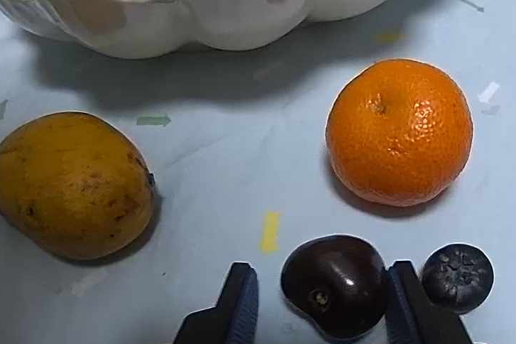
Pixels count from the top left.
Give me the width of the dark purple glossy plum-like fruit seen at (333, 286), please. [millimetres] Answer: approximately 29 millimetres
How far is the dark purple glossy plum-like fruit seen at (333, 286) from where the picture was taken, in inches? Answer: approximately 4.2 inches
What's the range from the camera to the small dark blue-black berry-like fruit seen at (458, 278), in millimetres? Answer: approximately 116 millimetres
